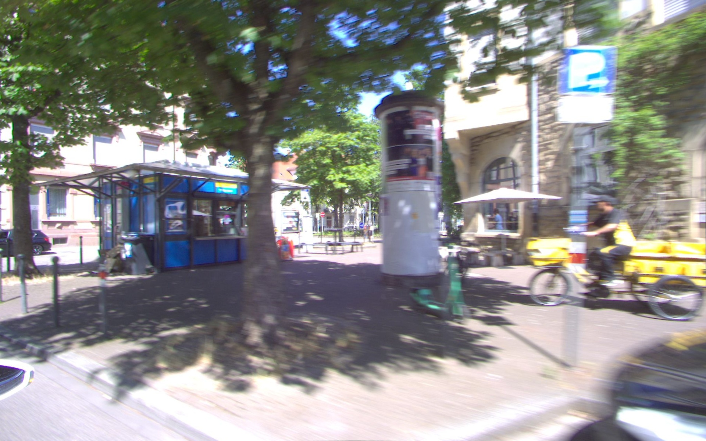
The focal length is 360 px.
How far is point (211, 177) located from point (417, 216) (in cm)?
580

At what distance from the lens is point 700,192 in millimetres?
7270

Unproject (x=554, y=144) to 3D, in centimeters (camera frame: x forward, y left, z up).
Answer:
(1023, -569, 226)

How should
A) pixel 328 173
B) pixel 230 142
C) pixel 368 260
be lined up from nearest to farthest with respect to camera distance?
pixel 230 142 → pixel 368 260 → pixel 328 173

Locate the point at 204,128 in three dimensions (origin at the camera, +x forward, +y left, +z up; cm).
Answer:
(383, 158, 101)

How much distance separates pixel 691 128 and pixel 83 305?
12.4 m

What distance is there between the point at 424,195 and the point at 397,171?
0.78 m

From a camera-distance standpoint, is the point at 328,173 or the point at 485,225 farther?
the point at 328,173

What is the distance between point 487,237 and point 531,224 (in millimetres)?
1844

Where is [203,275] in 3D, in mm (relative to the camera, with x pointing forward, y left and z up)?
(9614, 3989, -1224)

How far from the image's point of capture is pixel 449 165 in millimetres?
14482

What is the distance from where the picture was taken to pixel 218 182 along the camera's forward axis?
38.1ft

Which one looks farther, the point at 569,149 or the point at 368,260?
the point at 368,260

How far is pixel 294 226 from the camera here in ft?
64.4

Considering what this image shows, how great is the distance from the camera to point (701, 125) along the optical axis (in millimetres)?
7239

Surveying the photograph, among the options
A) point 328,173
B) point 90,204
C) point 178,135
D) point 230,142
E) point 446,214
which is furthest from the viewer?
point 90,204

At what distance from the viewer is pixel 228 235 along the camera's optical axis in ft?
39.1

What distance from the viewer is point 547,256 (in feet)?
18.2

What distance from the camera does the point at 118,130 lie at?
22.4 feet

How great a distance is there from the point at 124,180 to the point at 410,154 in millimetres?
9087

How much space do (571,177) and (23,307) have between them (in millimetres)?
12485

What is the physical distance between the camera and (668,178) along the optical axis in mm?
7746

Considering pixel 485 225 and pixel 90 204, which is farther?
pixel 90 204
